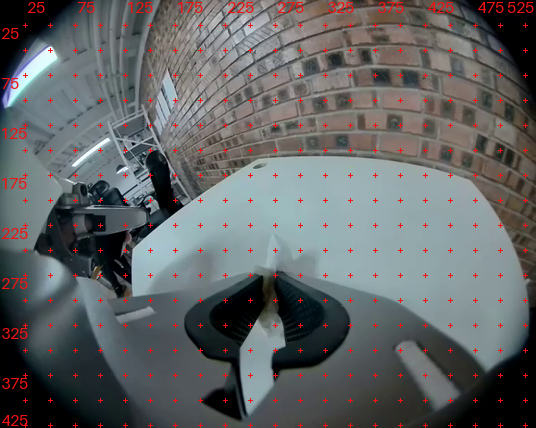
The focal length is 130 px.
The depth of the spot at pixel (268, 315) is 9.7 cm.
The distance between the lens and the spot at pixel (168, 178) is 112.5 cm.
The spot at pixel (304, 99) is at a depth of 31.1 cm.
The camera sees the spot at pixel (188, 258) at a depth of 18.7 cm.
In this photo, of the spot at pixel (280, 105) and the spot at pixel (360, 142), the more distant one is the spot at pixel (280, 105).
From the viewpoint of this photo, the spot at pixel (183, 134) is 89.1 cm away.
